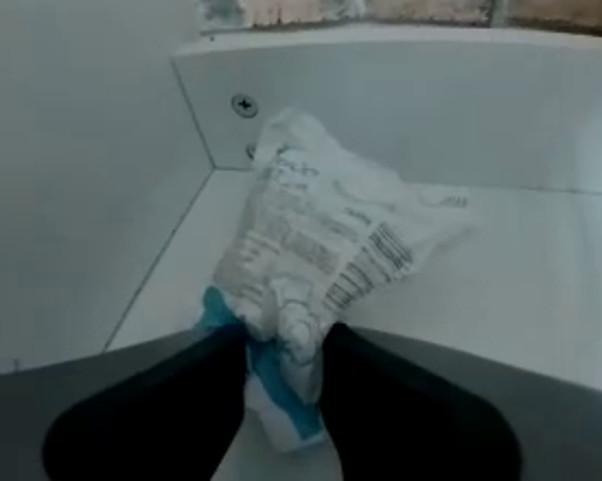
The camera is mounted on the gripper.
From where this photo was taken, how far away is the spot at (55, 239)? Answer: 11.3 cm
Tell me the distance between the camera and the open white drawer near (568, 285). Answer: 12.4 cm
Depth to the spot at (550, 289), please. Answer: 12.5 cm
